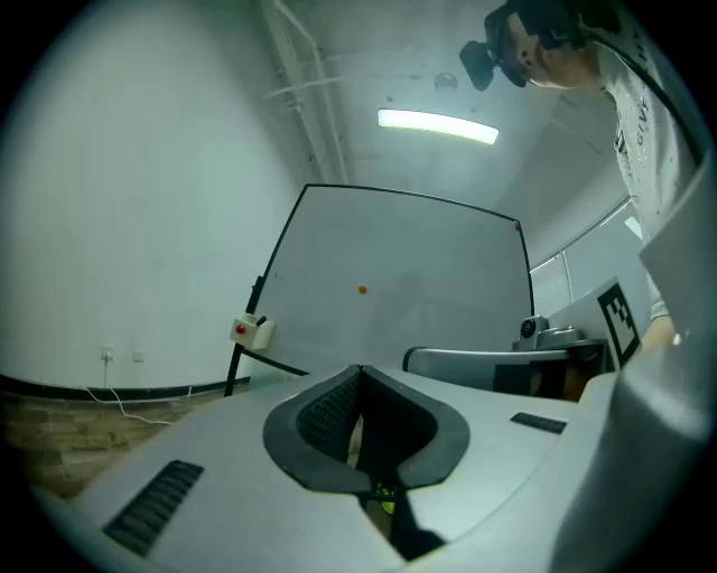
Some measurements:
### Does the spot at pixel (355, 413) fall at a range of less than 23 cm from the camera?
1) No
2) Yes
2

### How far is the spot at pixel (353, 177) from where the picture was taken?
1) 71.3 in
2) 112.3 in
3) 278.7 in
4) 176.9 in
2

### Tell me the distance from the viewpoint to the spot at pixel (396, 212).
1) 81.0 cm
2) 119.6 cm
1

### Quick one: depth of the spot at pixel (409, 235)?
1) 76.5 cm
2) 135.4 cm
1

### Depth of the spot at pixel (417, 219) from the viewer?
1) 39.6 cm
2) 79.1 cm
2

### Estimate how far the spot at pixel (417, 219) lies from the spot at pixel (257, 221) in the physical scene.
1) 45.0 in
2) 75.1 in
2

